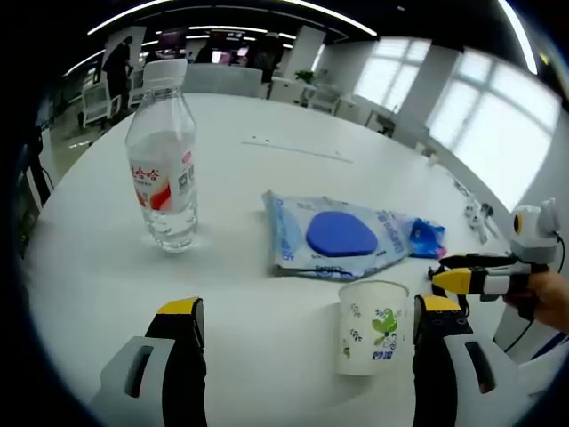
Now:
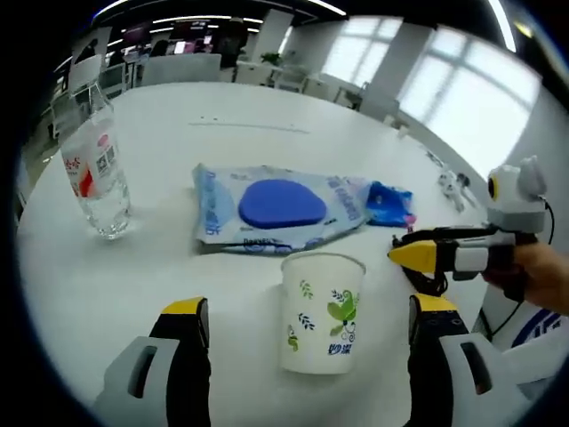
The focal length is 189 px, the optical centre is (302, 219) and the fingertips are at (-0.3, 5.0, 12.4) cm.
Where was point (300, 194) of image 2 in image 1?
[355, 226]
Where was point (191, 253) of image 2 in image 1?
[264, 275]
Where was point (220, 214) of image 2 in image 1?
[291, 241]
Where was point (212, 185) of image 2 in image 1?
[281, 212]
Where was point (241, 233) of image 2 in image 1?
[312, 260]
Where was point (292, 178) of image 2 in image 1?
[347, 210]
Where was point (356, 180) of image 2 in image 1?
[399, 215]
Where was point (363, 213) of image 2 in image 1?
[406, 246]
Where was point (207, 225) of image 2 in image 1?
[282, 251]
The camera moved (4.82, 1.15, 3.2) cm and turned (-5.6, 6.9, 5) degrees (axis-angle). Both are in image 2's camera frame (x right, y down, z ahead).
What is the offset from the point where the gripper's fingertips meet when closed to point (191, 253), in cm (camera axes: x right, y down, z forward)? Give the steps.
Same point in image 1: (264, 275)
Lens distortion: too large to triangulate
Depth ≈ 15.4 cm
Right of the camera ≈ -10.5 cm
Down from the camera ≈ 3.3 cm
From the fingertips = (right, down, depth) - fingertips = (-10.5, 3.3, 15.4) - (-0.3, 5.0, 12.4) = (-10.2, -1.7, 3.0) cm
Between the fingers? no
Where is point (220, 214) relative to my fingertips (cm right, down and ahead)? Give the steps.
Same point in image 1: (291, 241)
Lens distortion: too large to triangulate
Depth ≈ 18.3 cm
Right of the camera ≈ -8.5 cm
Down from the camera ≈ -0.4 cm
From the fingertips = (right, down, depth) - fingertips = (-8.5, -0.4, 18.3) - (-0.3, 5.0, 12.4) = (-8.2, -5.4, 5.9) cm
Between the fingers? no
